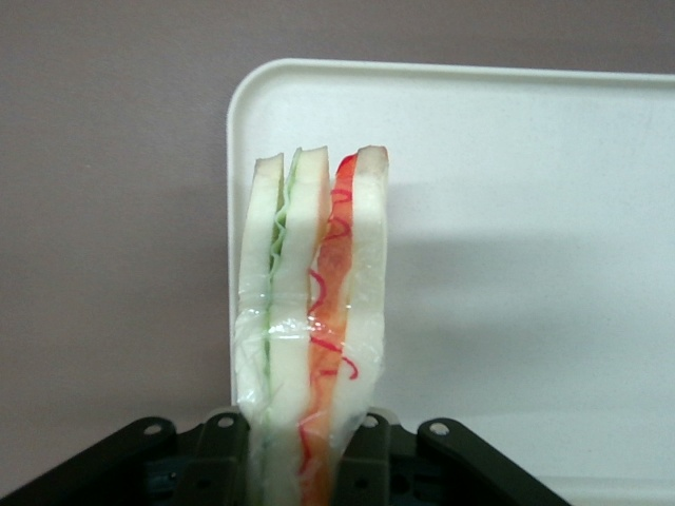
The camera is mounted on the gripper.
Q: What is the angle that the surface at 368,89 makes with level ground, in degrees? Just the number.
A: 3
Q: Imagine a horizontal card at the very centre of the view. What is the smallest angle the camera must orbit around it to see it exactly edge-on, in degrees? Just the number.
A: 80
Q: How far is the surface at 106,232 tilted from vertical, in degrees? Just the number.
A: 90
